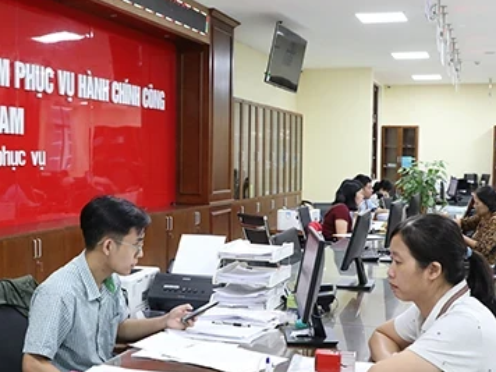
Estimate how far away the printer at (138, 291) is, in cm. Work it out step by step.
Endpoints: (138, 265), (138, 317)
Actual size ≈ 28.0 cm
Apparent size = 317 − 265 = 52 px
Focal length ≈ 760 px
Distance from the camera = focal length × actual size / apparent size = 760 × 28.0 / 52 = 409.2 cm
